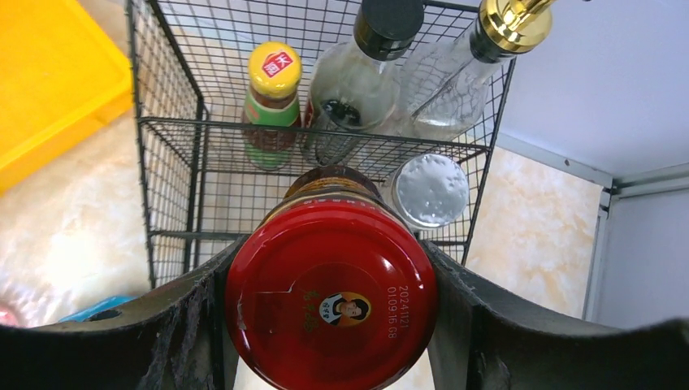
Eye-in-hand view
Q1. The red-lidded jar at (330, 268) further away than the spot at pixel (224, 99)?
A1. No.

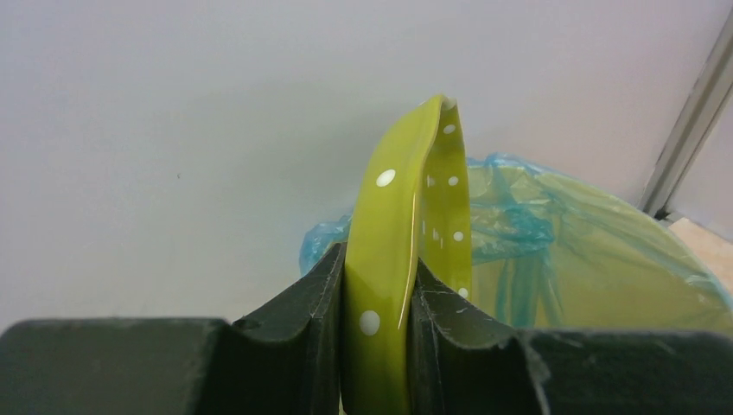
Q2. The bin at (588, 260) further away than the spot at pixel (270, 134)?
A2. Yes.

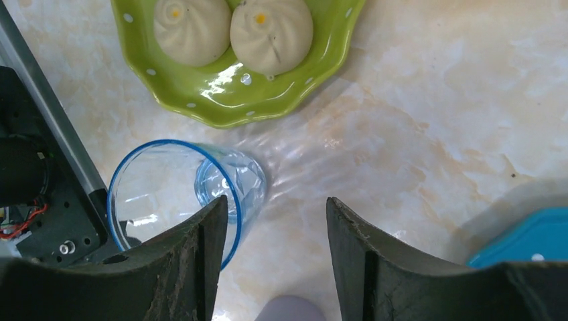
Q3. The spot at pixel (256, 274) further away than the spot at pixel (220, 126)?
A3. Yes.

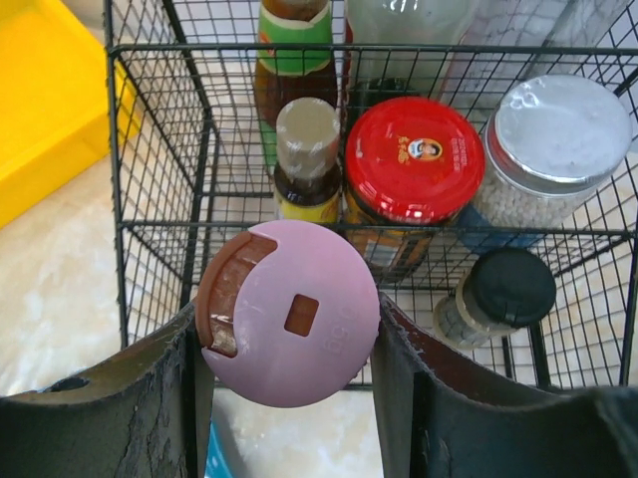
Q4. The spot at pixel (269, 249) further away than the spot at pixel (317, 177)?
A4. No.

